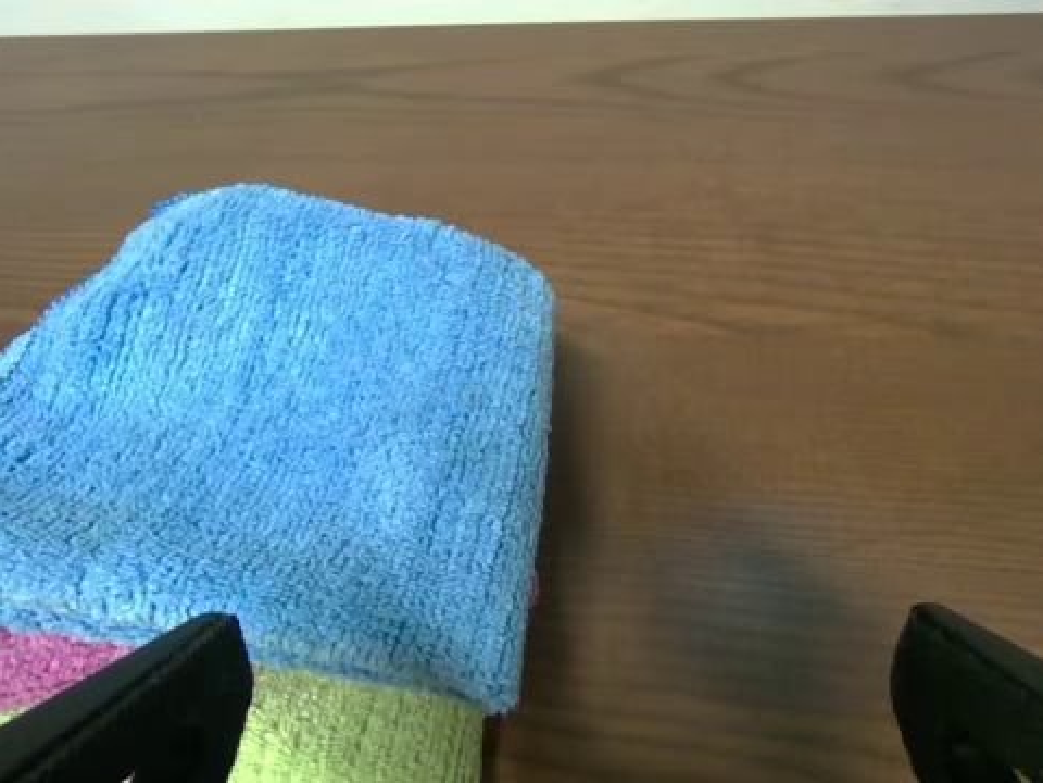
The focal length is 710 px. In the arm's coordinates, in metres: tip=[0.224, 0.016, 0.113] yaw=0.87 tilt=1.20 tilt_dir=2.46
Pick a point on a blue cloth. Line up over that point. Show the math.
Blue cloth: pixel (244, 444)
Going straight down, the gripper lands: below the image
Gap right in the image ≈ -0.074 m
Gap up in the image ≈ 0.063 m
Image right, in the arm's axes = (cos(yaw), sin(yaw)) = (cos(0.87), sin(0.87)) = (0.645, 0.764)
Image up, in the arm's axes = (-sin(yaw), cos(yaw)) = (-0.764, 0.645)
Move = gap right · image right + gap up · image up = -0.074 · (0.645, 0.764) + 0.063 · (-0.764, 0.645) = (-0.096, -0.016) m
Target = tip + move = (0.224, 0.016) + (-0.096, -0.016) = (0.128, 0.000) m
Distance to move = √((-0.096)² + (-0.016)²) = 0.097 m
Lined up before moving (within 0.02 m)? 0.097 ≥ 0.02, so no
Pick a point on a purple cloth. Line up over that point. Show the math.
Purple cloth: pixel (18, 666)
Going straight down, the gripper lands: below the image
Gap right in the image ≈ -0.128 m
Gap up in the image ≈ 0.023 m
Image right, in the arm's axes = (cos(yaw), sin(yaw)) = (cos(0.87), sin(0.87)) = (0.645, 0.764)
Image up, in the arm's axes = (-sin(yaw), cos(yaw)) = (-0.764, 0.645)
Move = gap right · image right + gap up · image up = -0.128 · (0.645, 0.764) + 0.023 · (-0.764, 0.645) = (-0.100, -0.083) m
Target = tip + move = (0.224, 0.016) + (-0.100, -0.083) = (0.124, -0.067) m
Distance to move = √((-0.100)² + (-0.083)²) = 0.130 m
Lined up before moving (within 0.02 m)? 0.130 ≥ 0.02, so no
